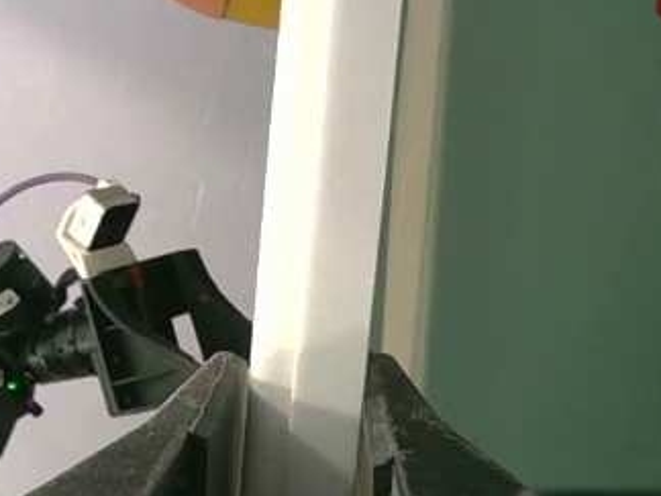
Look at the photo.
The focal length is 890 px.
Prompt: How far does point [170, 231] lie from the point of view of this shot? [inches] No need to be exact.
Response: 44 inches

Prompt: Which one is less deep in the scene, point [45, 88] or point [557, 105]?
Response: Point [557, 105]

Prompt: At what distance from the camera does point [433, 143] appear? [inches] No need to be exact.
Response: 13 inches

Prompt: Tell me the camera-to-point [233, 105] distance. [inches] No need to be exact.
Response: 43 inches

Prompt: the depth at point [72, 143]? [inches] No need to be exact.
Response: 42 inches

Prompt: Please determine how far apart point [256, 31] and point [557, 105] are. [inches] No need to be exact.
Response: 32 inches

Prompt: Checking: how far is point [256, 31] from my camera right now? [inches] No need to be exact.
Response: 43 inches

